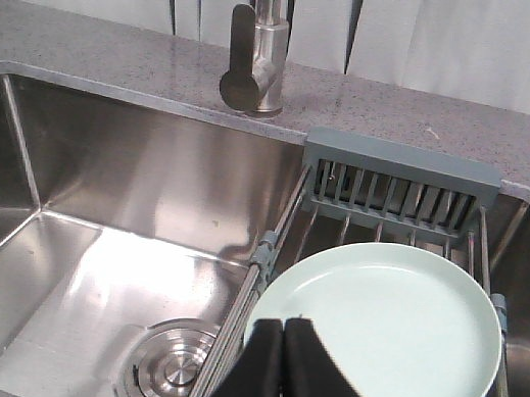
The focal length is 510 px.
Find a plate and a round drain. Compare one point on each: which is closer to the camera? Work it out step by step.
Plate: at (406, 326), depth ≈ 38.9 cm
Round drain: at (164, 364), depth ≈ 54.2 cm
Comparison: 38.9 < 54.2
Answer: plate
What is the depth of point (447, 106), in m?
0.604
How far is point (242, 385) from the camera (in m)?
0.086
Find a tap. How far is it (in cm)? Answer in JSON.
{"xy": [250, 87], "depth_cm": 47.6}
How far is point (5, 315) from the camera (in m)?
0.566
